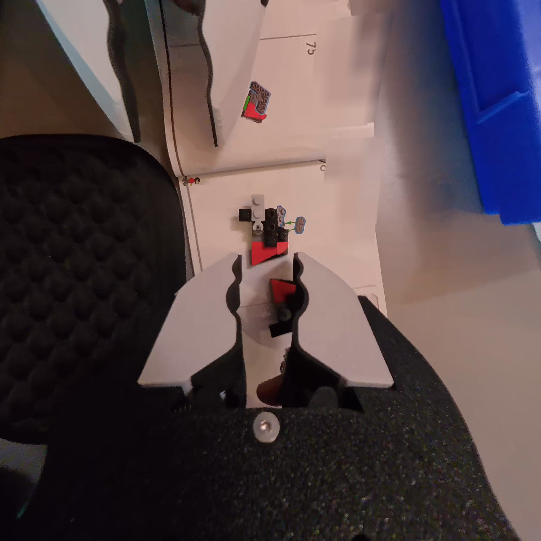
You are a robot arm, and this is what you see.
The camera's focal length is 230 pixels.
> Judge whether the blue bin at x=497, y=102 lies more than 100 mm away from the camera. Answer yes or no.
Yes
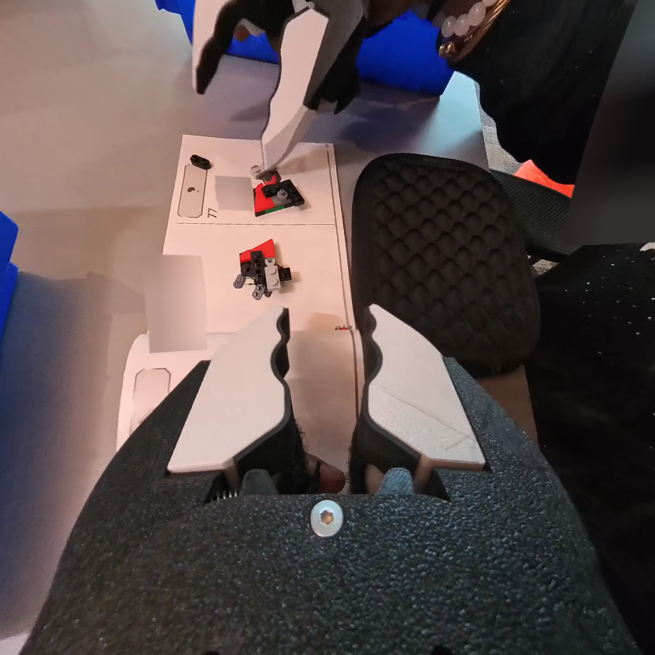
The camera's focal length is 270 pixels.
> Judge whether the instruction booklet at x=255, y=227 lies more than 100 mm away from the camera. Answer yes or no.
Yes
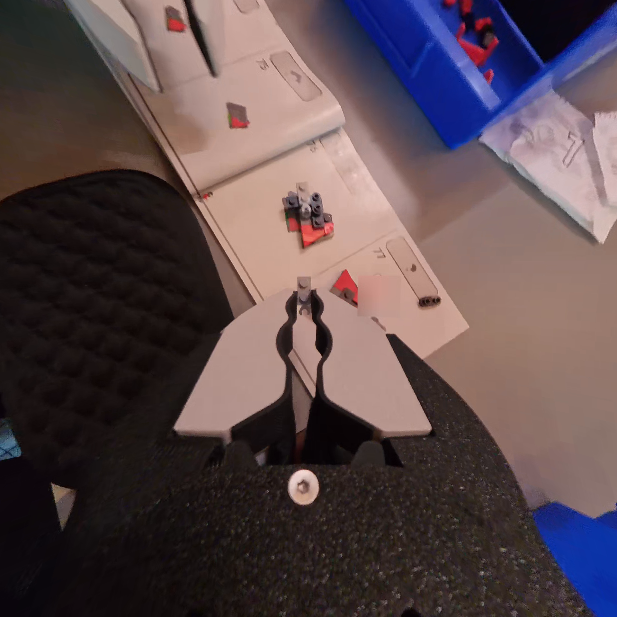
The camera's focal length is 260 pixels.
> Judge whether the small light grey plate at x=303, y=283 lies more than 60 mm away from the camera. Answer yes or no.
Yes
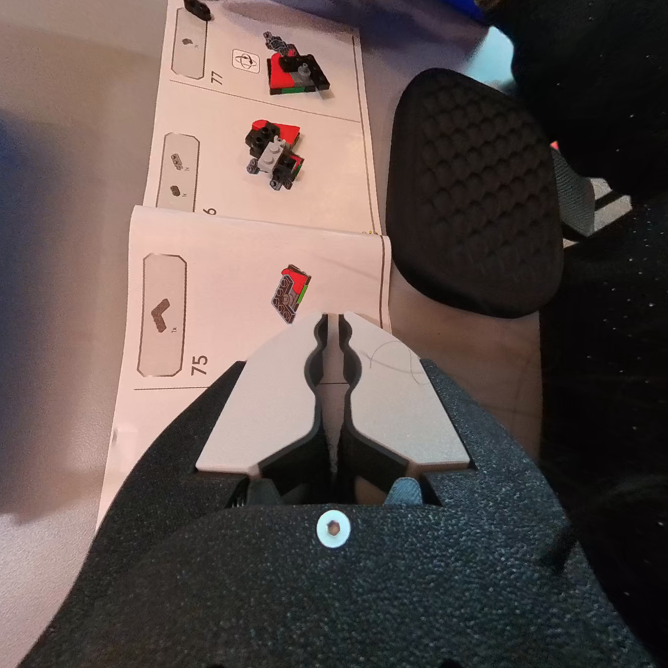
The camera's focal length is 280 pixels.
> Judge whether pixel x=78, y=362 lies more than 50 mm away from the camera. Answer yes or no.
Yes
